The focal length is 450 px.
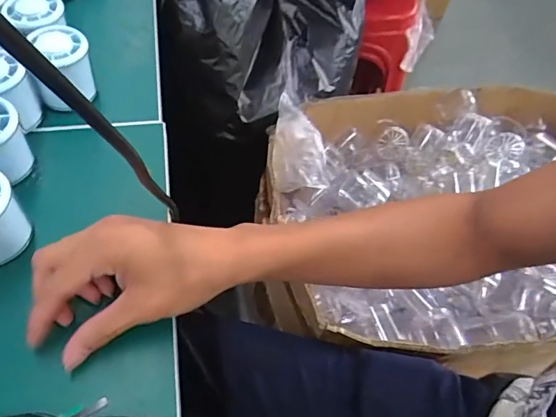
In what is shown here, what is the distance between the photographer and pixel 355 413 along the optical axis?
0.492 metres

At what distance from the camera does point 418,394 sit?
481 millimetres

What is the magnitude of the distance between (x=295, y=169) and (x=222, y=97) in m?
0.156

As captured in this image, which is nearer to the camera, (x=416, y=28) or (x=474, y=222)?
(x=474, y=222)

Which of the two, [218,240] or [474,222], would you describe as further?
[474,222]

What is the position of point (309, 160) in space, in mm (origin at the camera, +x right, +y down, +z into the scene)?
(47, -74, 710)

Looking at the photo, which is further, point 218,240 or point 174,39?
point 174,39

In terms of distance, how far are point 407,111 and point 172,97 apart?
415 mm

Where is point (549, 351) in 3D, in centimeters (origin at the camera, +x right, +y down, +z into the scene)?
(31.7, 16.8, 56.3)

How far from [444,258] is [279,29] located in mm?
559

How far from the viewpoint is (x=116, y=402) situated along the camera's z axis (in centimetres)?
29.2

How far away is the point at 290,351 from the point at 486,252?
268 millimetres

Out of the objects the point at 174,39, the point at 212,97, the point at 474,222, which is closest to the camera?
the point at 474,222

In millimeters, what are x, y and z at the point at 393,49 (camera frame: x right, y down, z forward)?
(266, -370, 1089)

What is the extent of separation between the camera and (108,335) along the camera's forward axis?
0.290 meters

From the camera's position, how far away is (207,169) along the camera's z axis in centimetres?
78.0

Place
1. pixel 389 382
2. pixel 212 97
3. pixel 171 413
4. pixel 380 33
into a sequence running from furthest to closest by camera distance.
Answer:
pixel 380 33 → pixel 212 97 → pixel 389 382 → pixel 171 413

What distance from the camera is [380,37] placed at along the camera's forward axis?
42.09 inches

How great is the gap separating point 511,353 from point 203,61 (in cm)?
55.1

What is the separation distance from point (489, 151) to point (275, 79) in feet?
1.209

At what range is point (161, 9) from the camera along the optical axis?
0.618 metres

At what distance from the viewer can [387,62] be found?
3.687 feet

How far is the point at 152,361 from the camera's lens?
30.9 cm
